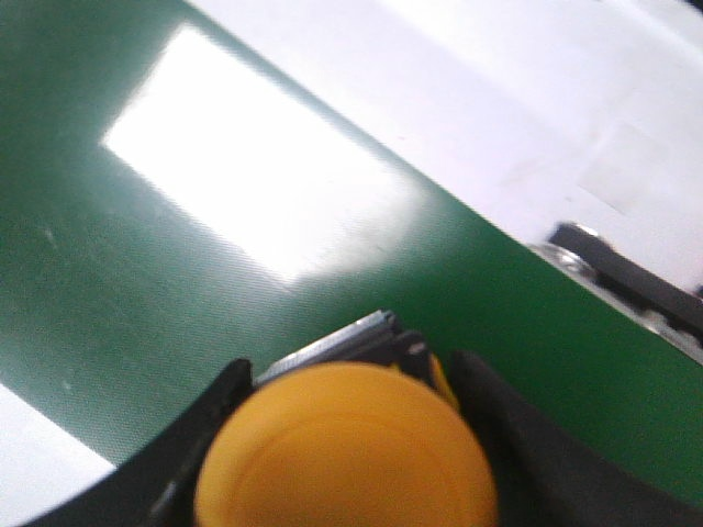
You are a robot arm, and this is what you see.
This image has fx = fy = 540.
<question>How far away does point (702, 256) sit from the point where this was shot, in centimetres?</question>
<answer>27.0</answer>
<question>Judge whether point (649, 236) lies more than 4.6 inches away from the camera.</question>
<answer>yes</answer>
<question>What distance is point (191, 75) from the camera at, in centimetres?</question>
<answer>19.8</answer>
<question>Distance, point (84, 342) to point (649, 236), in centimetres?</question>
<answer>25.8</answer>
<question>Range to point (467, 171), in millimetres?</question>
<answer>272</answer>
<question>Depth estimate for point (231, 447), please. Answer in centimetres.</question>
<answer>7.6</answer>
